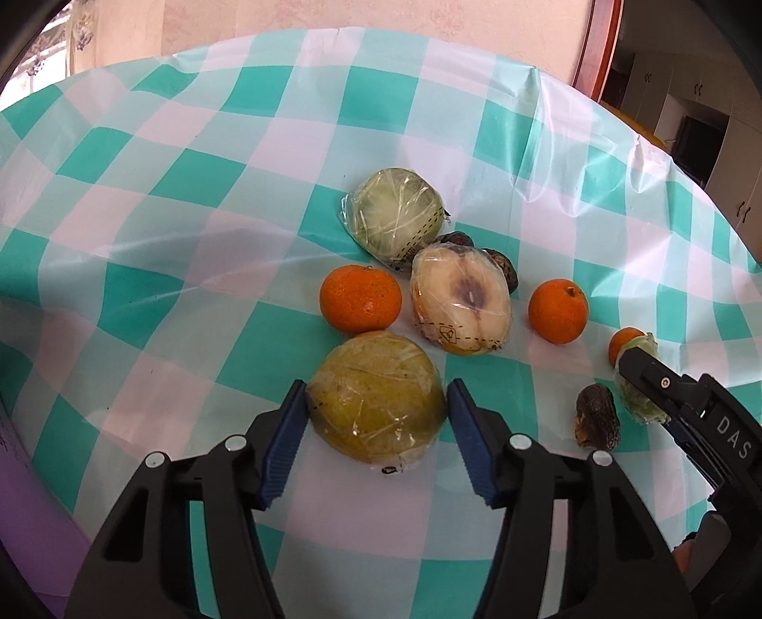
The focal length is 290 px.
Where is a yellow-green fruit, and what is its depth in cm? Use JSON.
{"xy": [374, 396], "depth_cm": 10.2}
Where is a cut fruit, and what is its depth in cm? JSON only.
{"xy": [461, 302], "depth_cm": 14.6}
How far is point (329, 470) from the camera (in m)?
0.111
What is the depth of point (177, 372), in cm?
12.6
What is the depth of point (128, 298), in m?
0.134
